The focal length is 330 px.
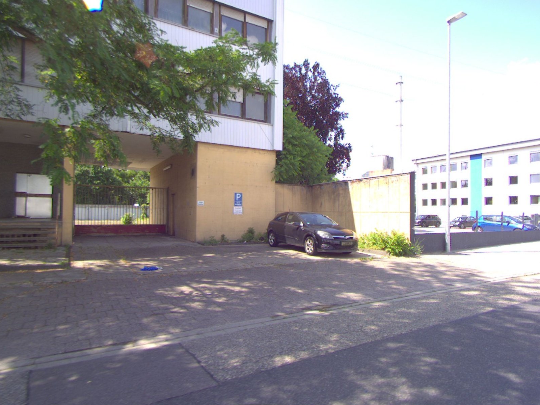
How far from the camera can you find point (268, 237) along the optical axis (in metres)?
13.5

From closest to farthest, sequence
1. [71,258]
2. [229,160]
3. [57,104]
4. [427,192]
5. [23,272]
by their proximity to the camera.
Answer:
[57,104] → [23,272] → [71,258] → [229,160] → [427,192]

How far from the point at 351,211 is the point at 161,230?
10.2 m

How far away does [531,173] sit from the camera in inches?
2006

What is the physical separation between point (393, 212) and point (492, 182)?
176ft

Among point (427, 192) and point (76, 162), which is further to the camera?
point (427, 192)

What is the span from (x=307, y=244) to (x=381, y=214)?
3736mm

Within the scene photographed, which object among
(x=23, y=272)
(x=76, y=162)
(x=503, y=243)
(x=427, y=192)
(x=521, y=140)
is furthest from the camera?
(x=427, y=192)

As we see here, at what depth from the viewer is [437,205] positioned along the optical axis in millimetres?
64190

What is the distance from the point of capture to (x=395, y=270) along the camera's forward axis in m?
9.10

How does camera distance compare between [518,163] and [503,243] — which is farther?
[518,163]

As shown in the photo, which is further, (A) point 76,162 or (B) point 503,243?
(B) point 503,243

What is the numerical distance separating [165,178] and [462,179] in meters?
57.7

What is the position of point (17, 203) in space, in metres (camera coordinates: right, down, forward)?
(-11.50, 0.03, 14.71)

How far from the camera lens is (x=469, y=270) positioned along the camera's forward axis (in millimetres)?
9626

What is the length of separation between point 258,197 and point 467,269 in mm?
8832

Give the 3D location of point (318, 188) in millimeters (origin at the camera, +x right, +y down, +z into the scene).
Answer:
(2439, -655, 16781)

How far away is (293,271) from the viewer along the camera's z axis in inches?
339

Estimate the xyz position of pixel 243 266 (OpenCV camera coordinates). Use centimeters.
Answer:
(-72, 164, 884)

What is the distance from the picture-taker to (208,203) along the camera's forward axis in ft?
47.2

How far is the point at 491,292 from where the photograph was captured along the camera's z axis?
6975mm

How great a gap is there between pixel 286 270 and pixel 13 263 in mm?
6553

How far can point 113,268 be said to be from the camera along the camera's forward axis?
26.3ft
